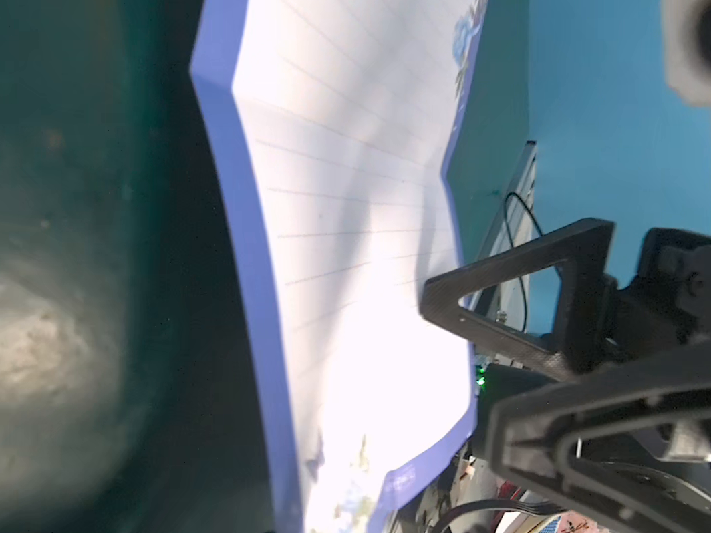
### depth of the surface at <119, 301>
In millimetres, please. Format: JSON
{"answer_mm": 77}

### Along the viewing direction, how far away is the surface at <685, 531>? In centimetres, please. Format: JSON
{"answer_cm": 9.2}

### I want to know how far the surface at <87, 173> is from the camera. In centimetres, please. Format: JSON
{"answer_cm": 6.9}

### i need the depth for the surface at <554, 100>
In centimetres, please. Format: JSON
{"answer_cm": 42.1}

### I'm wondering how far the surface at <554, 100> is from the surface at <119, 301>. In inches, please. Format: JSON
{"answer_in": 17.4}

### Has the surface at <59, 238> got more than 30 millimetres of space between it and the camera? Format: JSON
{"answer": true}

